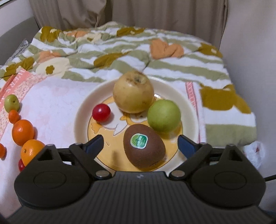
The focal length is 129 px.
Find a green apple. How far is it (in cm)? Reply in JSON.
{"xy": [164, 116], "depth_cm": 17.6}
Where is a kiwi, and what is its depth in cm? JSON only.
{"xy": [144, 148], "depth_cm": 15.0}
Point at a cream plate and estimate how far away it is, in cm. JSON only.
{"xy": [82, 110], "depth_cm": 21.0}
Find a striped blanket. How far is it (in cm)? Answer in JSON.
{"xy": [172, 65], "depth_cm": 65.6}
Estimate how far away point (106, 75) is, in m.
0.540
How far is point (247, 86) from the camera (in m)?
0.581
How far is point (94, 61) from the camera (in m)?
0.654
